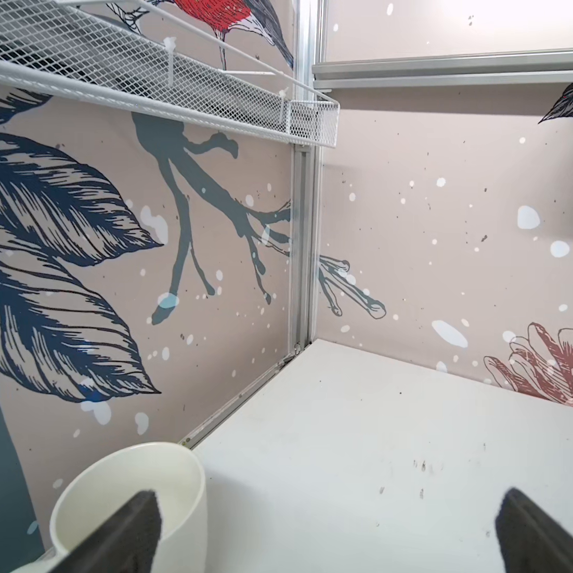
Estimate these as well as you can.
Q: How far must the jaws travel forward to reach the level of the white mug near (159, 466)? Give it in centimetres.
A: 10.6 centimetres
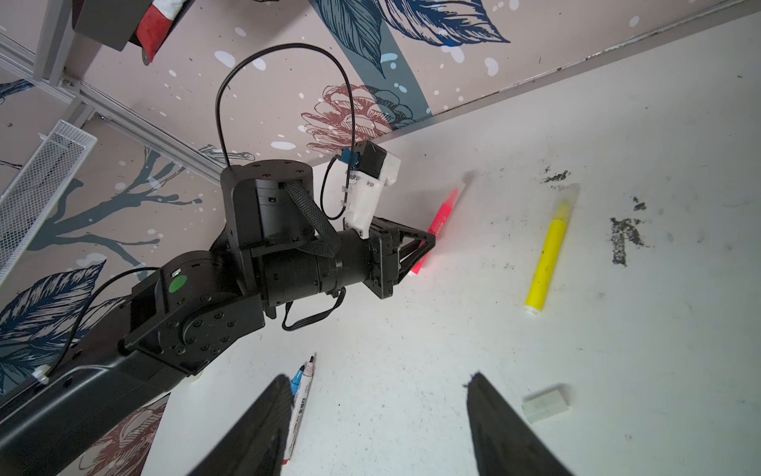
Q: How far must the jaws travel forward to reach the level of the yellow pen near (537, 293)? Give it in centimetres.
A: 15.7 centimetres
